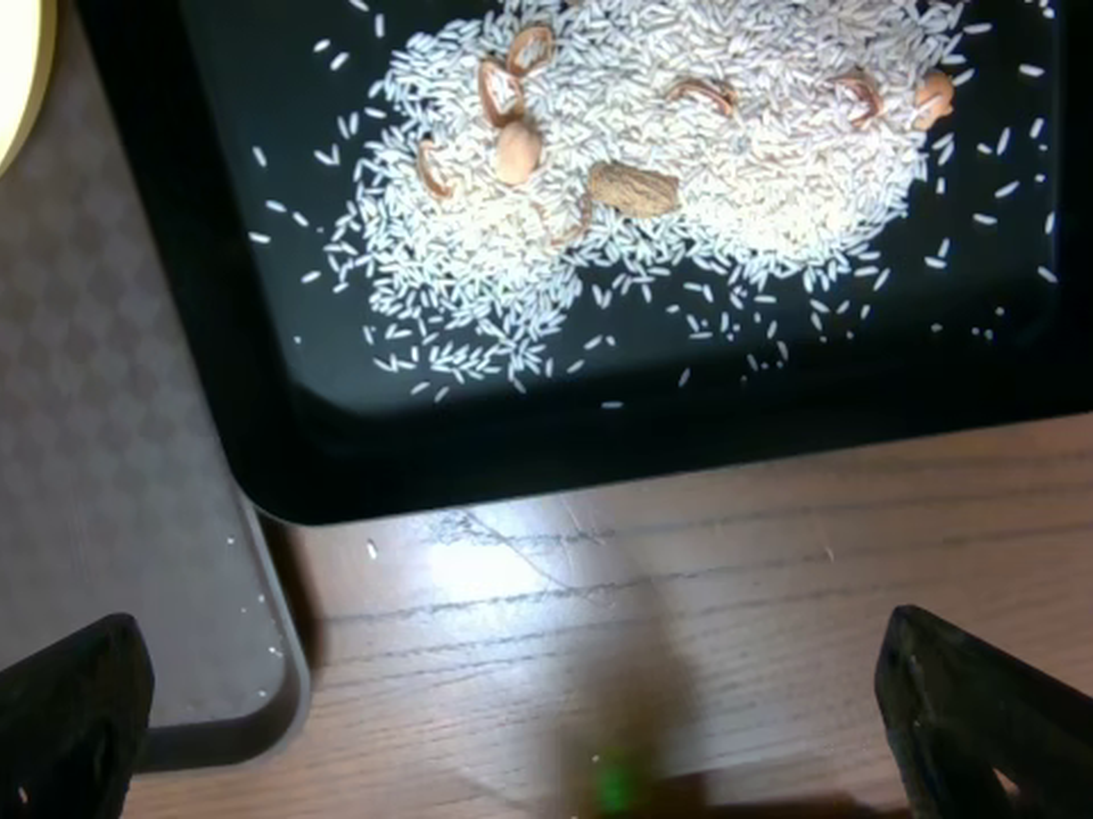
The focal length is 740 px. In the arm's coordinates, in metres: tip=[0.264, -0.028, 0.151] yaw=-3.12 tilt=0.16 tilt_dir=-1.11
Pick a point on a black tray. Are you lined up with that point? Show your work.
Black tray: at (351, 451)
Spot straight below the gripper: (535, 375)
Gap right in the image ≈ -0.065 m
Gap up in the image ≈ -0.030 m
Image right, in the arm's axes = (cos(yaw), sin(yaw)) = (cos(-3.12), sin(-3.12)) = (-1.000, -0.022)
Image up, in the arm's axes = (-sin(yaw), cos(yaw)) = (0.022, -1.000)
Move = gap right × image right + gap up × image up = -0.065 × (-1.000, -0.022) + (-0.030) × (0.022, -1.000) = (0.064, 0.031) m
Target = tip + move = (0.264, -0.028) + (0.064, 0.031) = (0.328, 0.003) m
Distance to move = √(0.064² + 0.031²) = 0.071 m
Lined up (within 0.02 m)? 0.071 ≥ 0.02, so no
